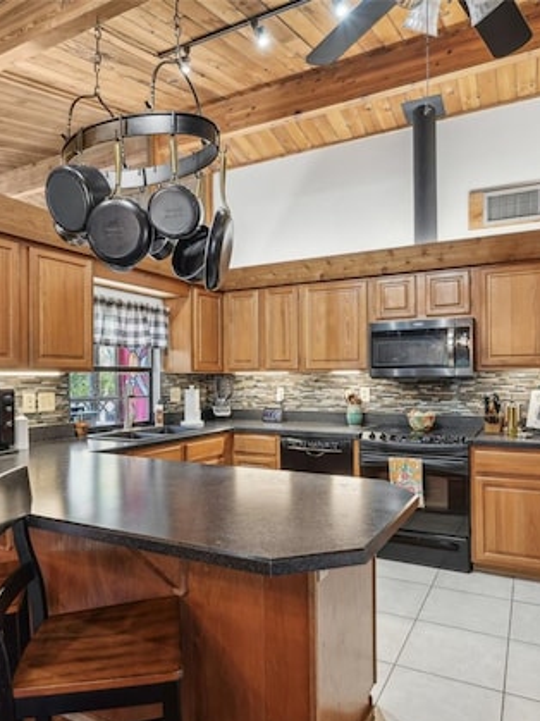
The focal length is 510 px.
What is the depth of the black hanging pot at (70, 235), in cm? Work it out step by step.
Edge pixels: (54, 230), (87, 238)
Actual size ≈ 12.4 cm
Apparent size = √((87 − 54)² + (238 − 230)²) = 34 px
Depth = focal length × actual size / apparent size = 510 × 12.4 / 34 = 186.0 cm
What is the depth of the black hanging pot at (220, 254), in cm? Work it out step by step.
Edge pixels: (224, 206), (212, 291)
Actual size ≈ 31.6 cm
Apparent size = √((224 − 212)² + (291 − 206)²) = 86 px
Depth = focal length × actual size / apparent size = 510 × 31.6 / 86 = 187.4 cm
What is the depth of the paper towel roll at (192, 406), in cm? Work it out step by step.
Edge pixels: (193, 385), (192, 426)
Actual size ≈ 38.0 cm
Apparent size = √((193 − 192)² + (426 − 385)²) = 41 px
Depth = focal length × actual size / apparent size = 510 × 38.0 / 41 = 472.7 cm
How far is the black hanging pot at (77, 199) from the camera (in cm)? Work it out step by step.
Edge pixels: (77, 164), (77, 234)
Actual size ≈ 25.1 cm
Apparent size = 234 − 164 = 70 px
Depth = focal length × actual size / apparent size = 510 × 25.1 / 70 = 182.9 cm
